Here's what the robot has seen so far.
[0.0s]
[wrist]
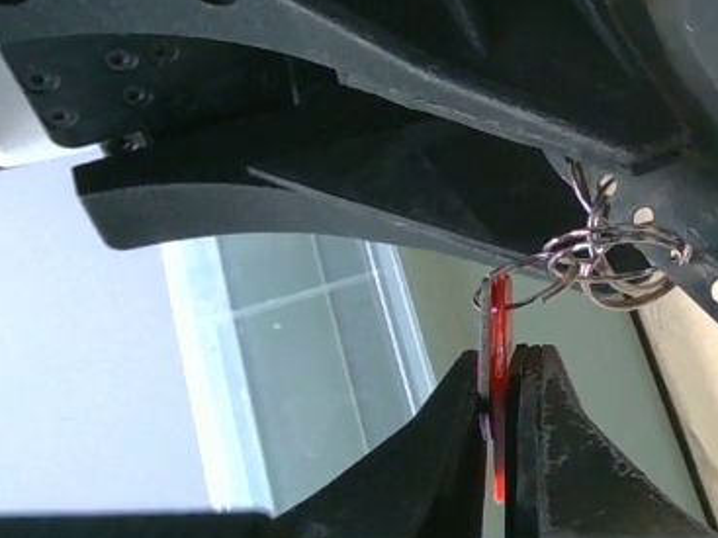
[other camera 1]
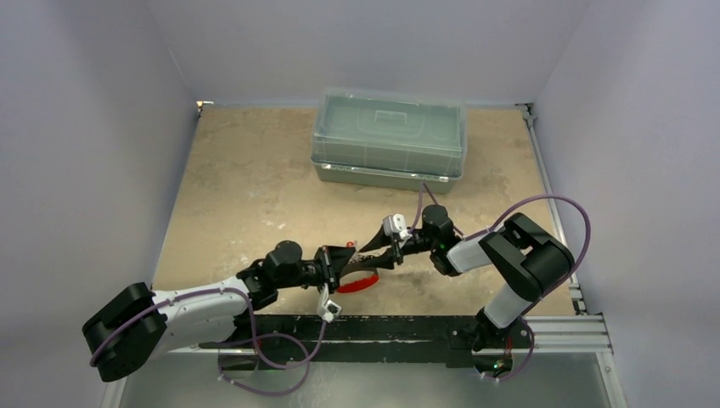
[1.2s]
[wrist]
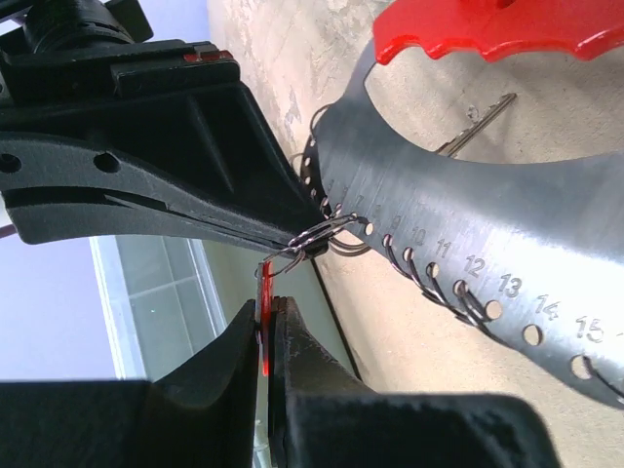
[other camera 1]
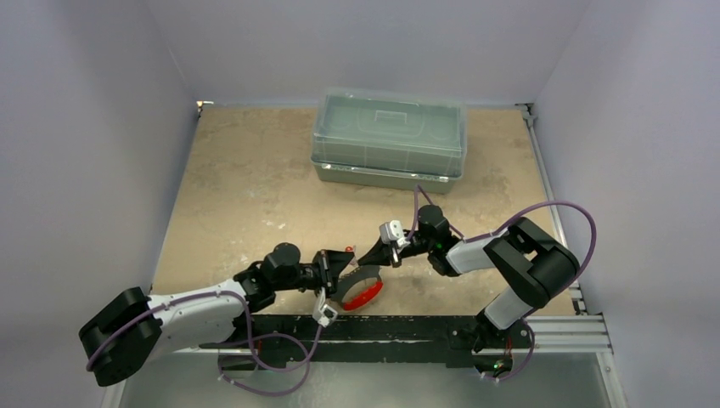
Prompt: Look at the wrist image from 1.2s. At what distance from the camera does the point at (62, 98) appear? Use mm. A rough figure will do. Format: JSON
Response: {"answer_mm": 154}

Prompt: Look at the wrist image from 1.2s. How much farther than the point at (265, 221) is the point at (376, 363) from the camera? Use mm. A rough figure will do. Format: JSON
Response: {"answer_mm": 215}

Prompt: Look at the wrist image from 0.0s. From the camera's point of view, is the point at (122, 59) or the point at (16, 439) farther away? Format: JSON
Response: {"answer": "point at (16, 439)"}

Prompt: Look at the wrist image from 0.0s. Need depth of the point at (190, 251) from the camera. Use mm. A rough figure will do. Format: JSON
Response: {"answer_mm": 432}

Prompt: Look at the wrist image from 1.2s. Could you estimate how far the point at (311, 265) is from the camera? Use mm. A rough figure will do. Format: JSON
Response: {"answer_mm": 441}

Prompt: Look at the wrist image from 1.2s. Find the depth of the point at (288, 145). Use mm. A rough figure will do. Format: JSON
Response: {"answer_mm": 429}

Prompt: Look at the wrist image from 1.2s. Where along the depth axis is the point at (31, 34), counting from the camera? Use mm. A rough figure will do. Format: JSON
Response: {"answer_mm": 206}

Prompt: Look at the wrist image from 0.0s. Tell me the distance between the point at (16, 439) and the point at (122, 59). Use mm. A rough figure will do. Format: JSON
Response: {"answer_mm": 602}

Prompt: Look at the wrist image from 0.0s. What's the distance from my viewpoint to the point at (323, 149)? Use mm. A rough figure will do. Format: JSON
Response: {"answer_mm": 188}

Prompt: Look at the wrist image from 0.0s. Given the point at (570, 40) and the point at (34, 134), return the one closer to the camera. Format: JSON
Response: {"answer": "point at (570, 40)"}

